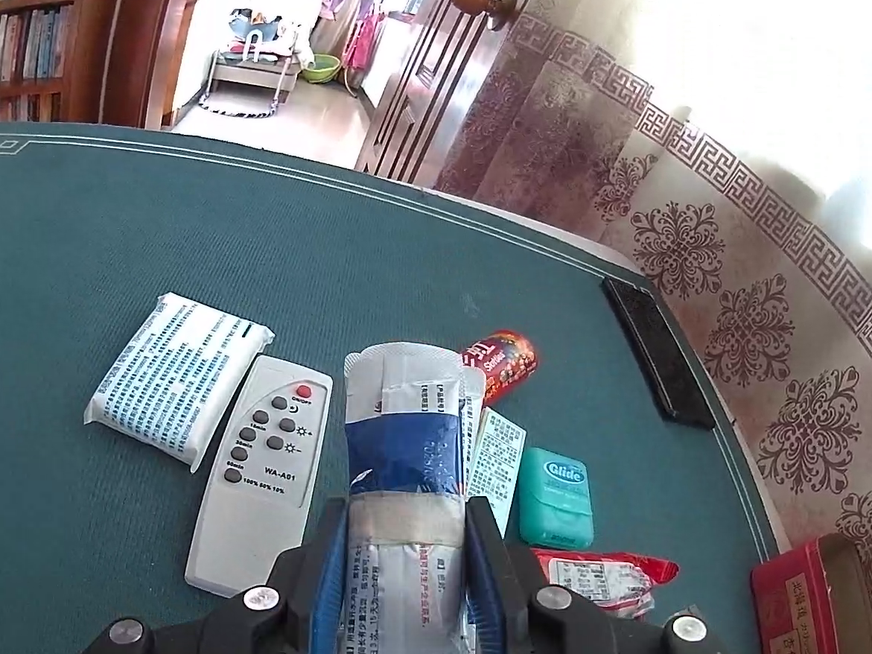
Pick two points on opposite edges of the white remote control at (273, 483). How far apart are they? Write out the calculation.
Actual span ≈ 3.9 cm
Opposite edges: (212, 466), (312, 495)
Apparent span = √((312 − 212)² + (495 − 466)²) = 104 px
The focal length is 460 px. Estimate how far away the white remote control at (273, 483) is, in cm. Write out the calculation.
Distance from the camera = focal length × actual span / apparent span = 460 × 3.9 / 104 = 17.2 cm
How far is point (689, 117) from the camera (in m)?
0.367
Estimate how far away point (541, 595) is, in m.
0.077
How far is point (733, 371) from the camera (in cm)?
39.9
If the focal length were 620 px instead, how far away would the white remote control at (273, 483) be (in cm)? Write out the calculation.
Distance from the camera = focal length × actual span / apparent span = 620 × 3.9 / 104 = 23.2 cm
